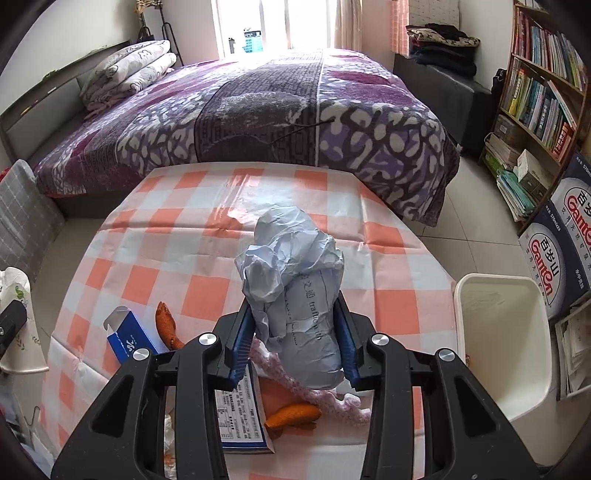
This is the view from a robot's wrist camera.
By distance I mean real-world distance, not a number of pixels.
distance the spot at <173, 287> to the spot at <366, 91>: 22 in
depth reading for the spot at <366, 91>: 17 in
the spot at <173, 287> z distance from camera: 10 in
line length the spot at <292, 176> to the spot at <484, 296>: 15 in
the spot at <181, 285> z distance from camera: 10 in
